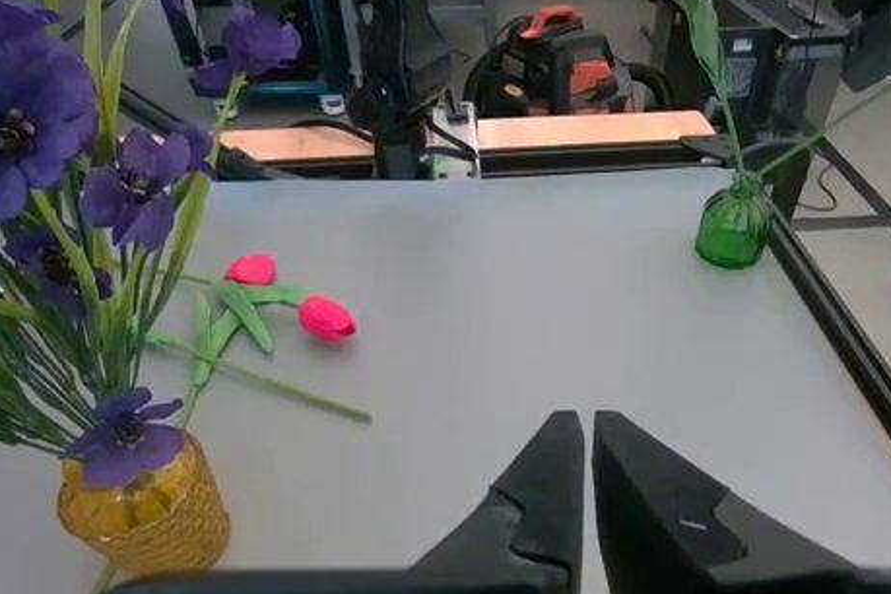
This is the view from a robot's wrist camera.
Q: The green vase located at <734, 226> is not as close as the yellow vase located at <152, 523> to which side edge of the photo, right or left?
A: Left
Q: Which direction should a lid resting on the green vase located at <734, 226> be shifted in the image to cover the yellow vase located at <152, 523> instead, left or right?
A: Left
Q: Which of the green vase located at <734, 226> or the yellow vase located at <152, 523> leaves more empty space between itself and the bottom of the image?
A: The green vase
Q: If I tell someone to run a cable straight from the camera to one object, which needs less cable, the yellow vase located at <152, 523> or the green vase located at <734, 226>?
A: The yellow vase
